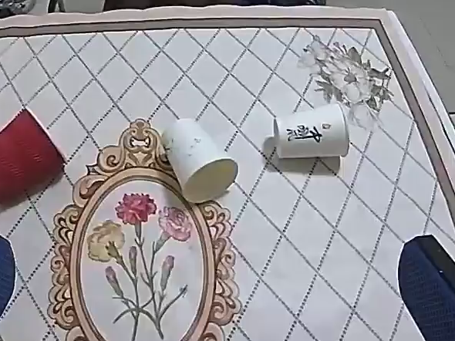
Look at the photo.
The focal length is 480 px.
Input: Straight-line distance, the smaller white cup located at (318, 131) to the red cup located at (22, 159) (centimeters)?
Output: Best guess: 36.2 cm.
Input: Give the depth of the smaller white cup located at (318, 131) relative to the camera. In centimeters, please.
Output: Estimated at 58.4 cm.
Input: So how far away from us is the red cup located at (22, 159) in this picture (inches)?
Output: I'd estimate 21.0 in.
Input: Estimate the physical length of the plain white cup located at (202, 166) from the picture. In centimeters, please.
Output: That's around 10.3 cm.
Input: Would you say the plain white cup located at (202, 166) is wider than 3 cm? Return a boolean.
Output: True
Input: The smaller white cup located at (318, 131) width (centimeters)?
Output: Somewhere near 6.0 cm.
